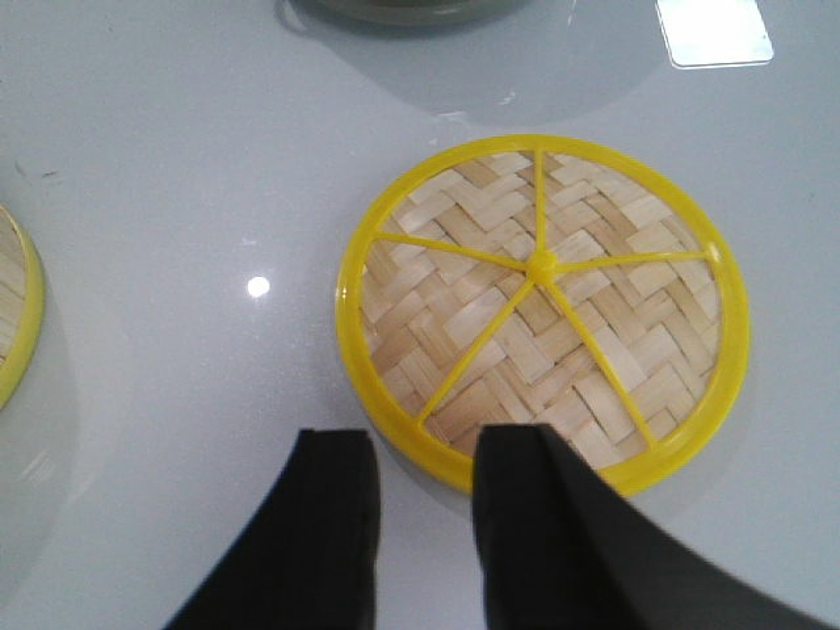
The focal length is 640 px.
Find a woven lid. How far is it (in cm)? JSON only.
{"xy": [532, 278], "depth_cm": 32.9}
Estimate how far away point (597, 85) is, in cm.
44.3
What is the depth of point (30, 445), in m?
0.34
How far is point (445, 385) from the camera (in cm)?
31.8
